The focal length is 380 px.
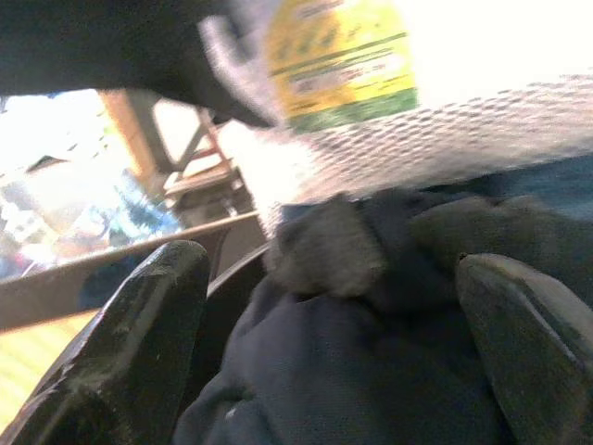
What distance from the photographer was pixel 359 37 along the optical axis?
0.656ft

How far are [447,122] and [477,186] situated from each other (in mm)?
62

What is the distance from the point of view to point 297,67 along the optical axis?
21.6 cm

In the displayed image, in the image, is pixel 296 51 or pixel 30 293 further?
pixel 30 293

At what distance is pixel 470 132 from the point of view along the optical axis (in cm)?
23.5

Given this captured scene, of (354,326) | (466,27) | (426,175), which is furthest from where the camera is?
(426,175)

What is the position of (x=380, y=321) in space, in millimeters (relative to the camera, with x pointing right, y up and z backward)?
(32, -40, -148)

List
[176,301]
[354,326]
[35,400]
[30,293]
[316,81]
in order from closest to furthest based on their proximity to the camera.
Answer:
[35,400]
[176,301]
[354,326]
[316,81]
[30,293]

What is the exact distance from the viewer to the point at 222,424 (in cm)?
16.6

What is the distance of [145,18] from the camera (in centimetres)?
12.3

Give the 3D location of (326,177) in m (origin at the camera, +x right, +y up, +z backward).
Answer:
(0.019, 0.031, -0.276)

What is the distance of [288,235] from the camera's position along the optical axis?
17.6 cm

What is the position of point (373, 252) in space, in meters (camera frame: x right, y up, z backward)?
(0.028, -0.012, -0.143)

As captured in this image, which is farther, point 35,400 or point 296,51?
point 296,51

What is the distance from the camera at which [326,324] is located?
151mm

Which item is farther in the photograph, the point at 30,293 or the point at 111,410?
the point at 30,293

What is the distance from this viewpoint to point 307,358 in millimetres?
145

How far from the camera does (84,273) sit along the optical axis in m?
0.550

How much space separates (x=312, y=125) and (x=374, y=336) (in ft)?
0.483

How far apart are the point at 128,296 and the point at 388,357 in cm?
9.7

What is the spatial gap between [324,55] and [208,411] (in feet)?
0.640

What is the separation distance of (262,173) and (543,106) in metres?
0.186

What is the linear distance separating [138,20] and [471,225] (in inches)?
5.23
